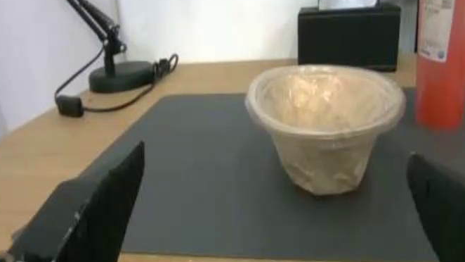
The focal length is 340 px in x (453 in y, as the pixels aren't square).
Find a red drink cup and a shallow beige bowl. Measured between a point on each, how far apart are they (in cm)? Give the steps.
Red drink cup: pixel (456, 16), depth: about 37.6 cm
Shallow beige bowl: pixel (324, 115), depth: about 39.5 cm
Offset across the image: about 16.3 cm
Depth offset = 39.5 - 37.6 = 1.9 cm
Straight-line distance = sqrt(offset across the image^2 + depth offset^2) = sqrt(16.3^2 + 1.9^2) = 16.4 cm
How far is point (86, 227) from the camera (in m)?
0.089
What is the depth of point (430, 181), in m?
0.109
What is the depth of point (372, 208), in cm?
30.5
